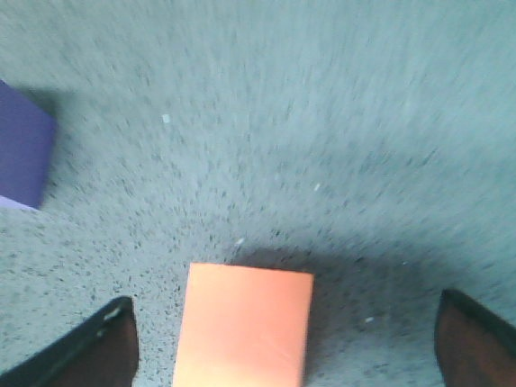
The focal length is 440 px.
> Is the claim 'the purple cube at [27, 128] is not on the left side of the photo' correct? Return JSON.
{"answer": "no"}
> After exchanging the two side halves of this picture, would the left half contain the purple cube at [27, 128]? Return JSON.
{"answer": "no"}
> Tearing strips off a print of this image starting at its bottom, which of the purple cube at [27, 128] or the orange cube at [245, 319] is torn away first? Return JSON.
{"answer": "the orange cube"}
